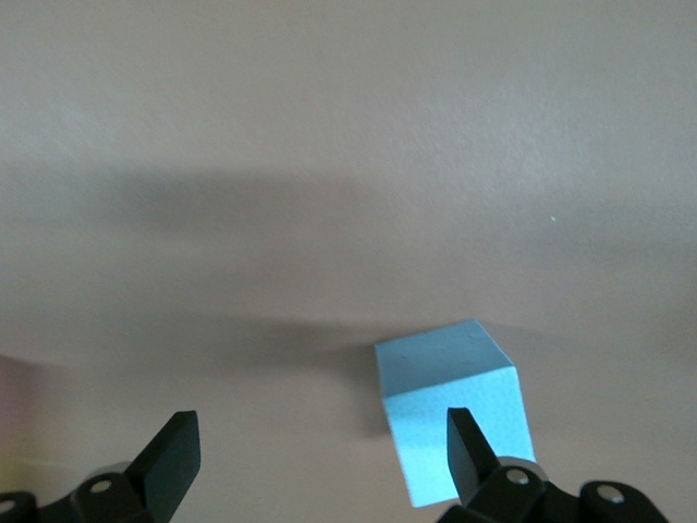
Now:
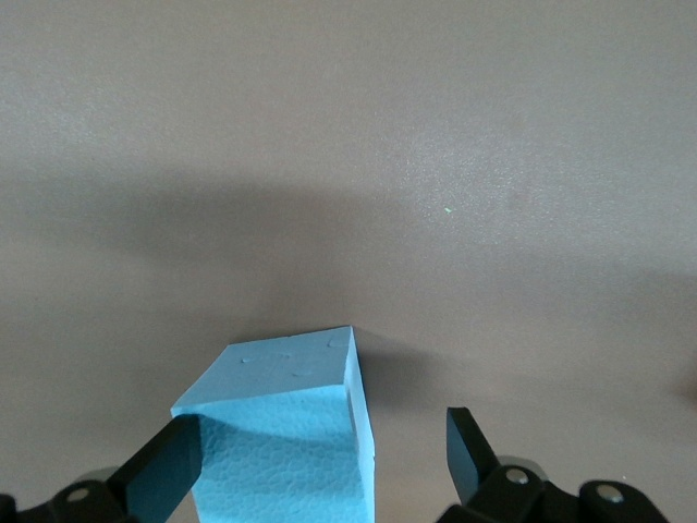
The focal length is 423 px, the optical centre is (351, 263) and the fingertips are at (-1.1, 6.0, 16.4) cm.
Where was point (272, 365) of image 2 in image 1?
[435, 357]
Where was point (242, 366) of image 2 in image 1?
[407, 360]
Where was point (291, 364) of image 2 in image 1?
[451, 355]
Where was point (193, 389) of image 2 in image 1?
[386, 383]
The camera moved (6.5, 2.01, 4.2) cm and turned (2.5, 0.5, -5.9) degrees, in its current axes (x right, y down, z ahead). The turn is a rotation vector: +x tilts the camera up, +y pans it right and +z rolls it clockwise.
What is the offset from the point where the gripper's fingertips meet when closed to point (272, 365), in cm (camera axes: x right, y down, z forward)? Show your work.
In image 1: (435, 357)
Lens distortion: small
Corrected for the turn = (435, 357) rotated by (-2.5, -0.5, 5.9) degrees = (421, 384)
Parallax in x = 421 - 272 = 149 px
Pixels from centre = 421 - 351 = 70 px
Depth = (focal length × move right - pixels from centre × move ahead) / parallax = (423 × 6.5 - 70 × 4.2) / 149 = (2749.5 - 294) / 149 = 2455.5 / 149 = 16.5 cm
Right of the camera = (x - centre x) × depth / focal length = (272 - 351) × 16.5 / 423 = -3.1 cm
Down from the camera = (y - centre y) × depth / focal length = (365 - 263) × 16.5 / 423 = 4.0 cm
From the fingertips = (right, down, depth) - fingertips = (-3.1, 4.0, 16.5) - (-1.1, 6.0, 16.4) = (-2.0, -2.0, 0.1) cm
Would the fingertips close on that exact spot? no
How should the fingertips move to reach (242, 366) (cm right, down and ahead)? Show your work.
In image 1: (407, 360)
Lens distortion: small
Corrected for the turn = (407, 360) rotated by (-2.5, -0.5, 5.9) degrees = (393, 385)
Parallax in x = 393 - 242 = 151 px
Pixels from centre = 393 - 351 = 42 px
Depth = (focal length × move right - pixels from centre × move ahead) / parallax = (423 × 6.5 - 42 × 4.2) / 151 = (2749.5 - 176.4) / 151 = 2573.1 / 151 = 17.0 cm
Right of the camera = (x - centre x) × depth / focal length = (242 - 351) × 17.0 / 423 = -4.4 cm
Down from the camera = (y - centre y) × depth / focal length = (366 - 263) × 17.0 / 423 = 4.1 cm
From the fingertips = (right, down, depth) - fingertips = (-4.4, 4.1, 17.0) - (-1.1, 6.0, 16.4) = (-3.3, -1.9, 0.6) cm
Would the fingertips close on that exact spot? maybe
